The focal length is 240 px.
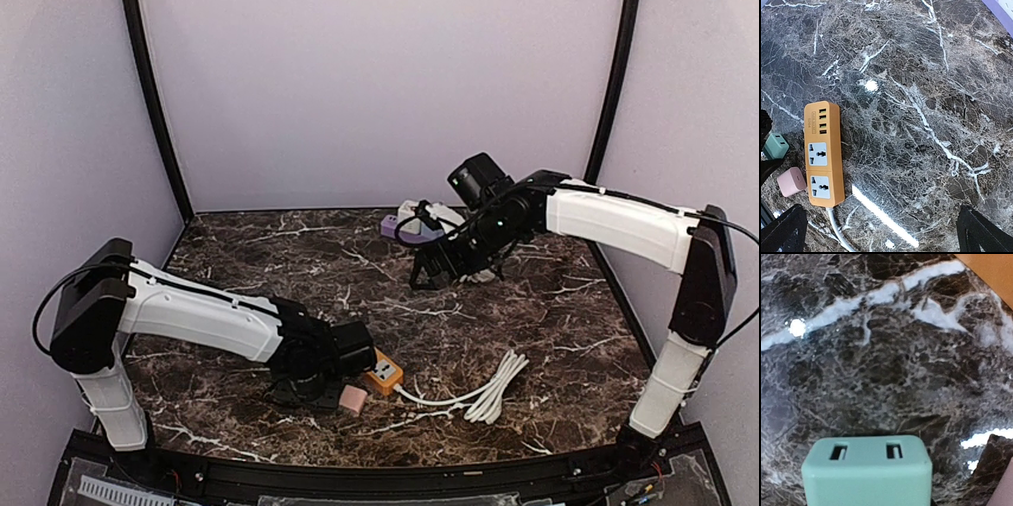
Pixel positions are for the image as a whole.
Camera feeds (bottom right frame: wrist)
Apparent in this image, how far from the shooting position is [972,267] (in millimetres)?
77

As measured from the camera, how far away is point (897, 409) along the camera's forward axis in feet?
0.29

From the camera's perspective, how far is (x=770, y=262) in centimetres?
8.2

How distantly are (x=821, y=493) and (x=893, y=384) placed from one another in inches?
1.79

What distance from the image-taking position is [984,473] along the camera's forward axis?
0.300ft

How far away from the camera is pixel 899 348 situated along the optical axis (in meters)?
0.09

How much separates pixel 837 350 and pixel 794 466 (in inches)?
2.17

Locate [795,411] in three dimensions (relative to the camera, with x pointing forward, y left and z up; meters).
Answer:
(0.091, 0.037, -0.013)

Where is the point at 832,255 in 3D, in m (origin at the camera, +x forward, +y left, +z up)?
(0.081, 0.020, 0.048)

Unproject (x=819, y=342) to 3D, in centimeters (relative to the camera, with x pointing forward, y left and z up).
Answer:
(8.6, 2.5, 1.4)

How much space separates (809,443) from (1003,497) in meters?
0.08

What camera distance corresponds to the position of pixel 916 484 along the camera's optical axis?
6.5cm

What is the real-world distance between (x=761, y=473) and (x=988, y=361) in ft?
0.37

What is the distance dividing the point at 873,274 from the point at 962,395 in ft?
0.18

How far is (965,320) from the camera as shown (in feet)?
0.27

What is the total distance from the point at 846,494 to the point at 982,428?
0.188 feet

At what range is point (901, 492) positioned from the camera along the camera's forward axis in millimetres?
65

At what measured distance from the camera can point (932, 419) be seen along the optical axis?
89mm
